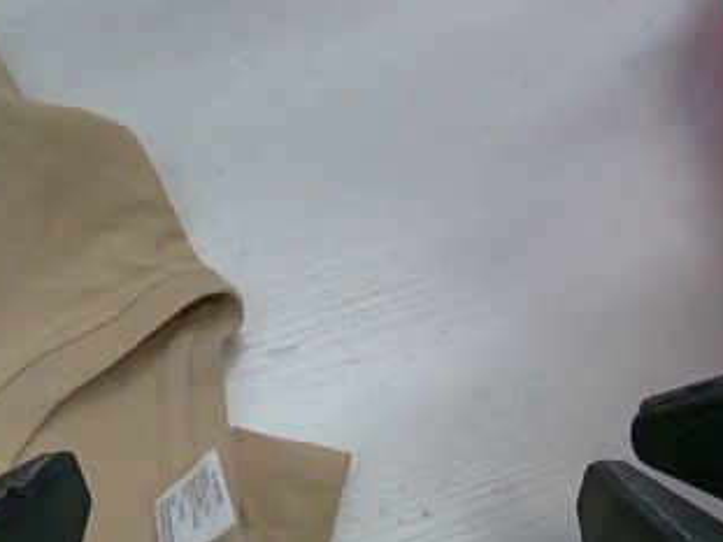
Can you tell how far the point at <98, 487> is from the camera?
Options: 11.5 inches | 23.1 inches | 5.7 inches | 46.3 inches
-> 11.5 inches
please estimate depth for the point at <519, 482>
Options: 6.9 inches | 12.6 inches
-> 12.6 inches
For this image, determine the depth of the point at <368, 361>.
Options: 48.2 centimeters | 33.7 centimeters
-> 33.7 centimeters
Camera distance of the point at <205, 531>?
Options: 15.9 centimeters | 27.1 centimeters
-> 27.1 centimeters
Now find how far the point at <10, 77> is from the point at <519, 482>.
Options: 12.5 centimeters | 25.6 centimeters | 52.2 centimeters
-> 25.6 centimeters
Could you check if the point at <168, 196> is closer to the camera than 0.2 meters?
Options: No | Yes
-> No
